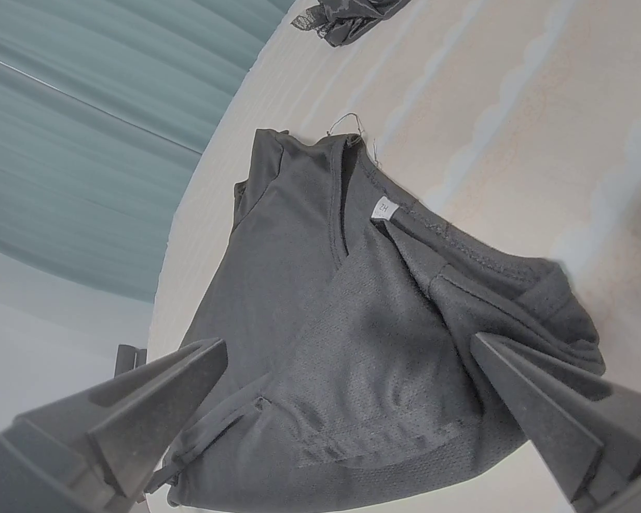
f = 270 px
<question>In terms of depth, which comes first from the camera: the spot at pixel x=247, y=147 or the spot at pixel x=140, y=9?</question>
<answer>spot at pixel x=247, y=147</answer>
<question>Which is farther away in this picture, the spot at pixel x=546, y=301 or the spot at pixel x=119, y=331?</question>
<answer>spot at pixel x=119, y=331</answer>
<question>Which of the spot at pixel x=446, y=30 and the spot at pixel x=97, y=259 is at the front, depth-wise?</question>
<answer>spot at pixel x=446, y=30</answer>
